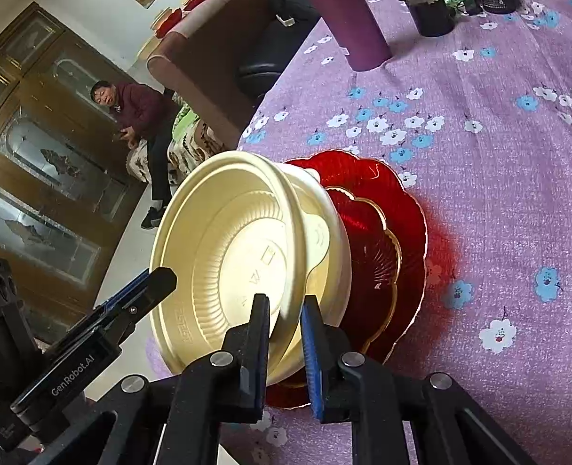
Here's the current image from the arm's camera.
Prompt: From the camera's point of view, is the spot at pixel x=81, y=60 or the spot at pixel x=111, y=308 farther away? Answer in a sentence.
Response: The spot at pixel x=81, y=60 is further.

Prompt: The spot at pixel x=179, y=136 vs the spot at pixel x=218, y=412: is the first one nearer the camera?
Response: no

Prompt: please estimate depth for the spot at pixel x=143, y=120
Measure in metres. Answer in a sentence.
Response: It's roughly 1.78 m from the lens.

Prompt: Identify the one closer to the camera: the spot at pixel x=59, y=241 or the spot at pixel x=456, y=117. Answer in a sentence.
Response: The spot at pixel x=456, y=117 is closer to the camera.

